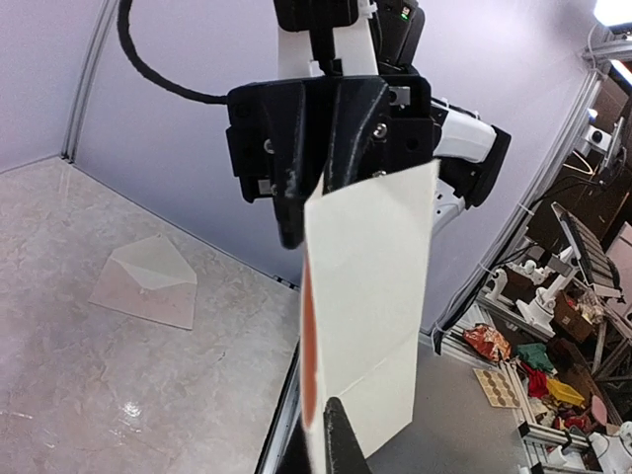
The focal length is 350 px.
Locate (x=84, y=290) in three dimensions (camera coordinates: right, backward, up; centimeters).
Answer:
(-33.9, -42.7, -7.8)

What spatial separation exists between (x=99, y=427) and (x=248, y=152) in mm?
337

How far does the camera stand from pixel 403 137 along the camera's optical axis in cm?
15.5

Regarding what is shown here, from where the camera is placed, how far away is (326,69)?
0.16 meters

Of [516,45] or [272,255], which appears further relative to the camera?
[272,255]

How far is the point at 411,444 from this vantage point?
0.45m

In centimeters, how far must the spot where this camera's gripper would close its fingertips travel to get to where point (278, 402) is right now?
39.2

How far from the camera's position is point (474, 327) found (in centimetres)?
89.0

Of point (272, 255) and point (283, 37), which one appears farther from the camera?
point (272, 255)

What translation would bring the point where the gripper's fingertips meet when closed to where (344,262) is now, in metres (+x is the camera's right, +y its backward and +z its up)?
(0.006, 0.005, 0.044)

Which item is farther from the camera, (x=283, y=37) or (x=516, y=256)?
(x=516, y=256)

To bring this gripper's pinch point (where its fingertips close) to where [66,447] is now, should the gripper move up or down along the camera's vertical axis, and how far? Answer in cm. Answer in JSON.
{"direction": "down", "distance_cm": 16.2}

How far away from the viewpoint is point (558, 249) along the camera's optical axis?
2.144 ft

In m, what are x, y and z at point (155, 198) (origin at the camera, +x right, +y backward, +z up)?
(-0.378, -0.756, 0.090)

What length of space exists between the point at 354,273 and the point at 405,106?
0.10 meters

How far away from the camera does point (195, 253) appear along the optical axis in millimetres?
644

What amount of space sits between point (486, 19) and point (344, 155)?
25.23 inches

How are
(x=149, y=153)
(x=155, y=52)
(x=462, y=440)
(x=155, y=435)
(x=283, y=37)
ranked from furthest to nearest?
(x=149, y=153) > (x=155, y=52) > (x=462, y=440) > (x=155, y=435) > (x=283, y=37)

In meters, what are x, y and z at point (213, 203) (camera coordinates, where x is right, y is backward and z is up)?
(-0.225, -0.737, 0.073)

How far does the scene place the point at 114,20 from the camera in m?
0.61

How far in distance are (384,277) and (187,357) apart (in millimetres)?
411

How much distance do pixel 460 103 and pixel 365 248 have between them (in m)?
0.61

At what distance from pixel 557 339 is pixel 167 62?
141.17 inches

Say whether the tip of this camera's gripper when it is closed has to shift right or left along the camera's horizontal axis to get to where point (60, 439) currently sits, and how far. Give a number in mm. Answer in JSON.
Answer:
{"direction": "left", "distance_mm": 263}

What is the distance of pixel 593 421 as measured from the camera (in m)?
1.65

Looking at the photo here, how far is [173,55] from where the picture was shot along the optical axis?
0.63 metres

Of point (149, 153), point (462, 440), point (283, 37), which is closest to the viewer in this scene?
point (283, 37)
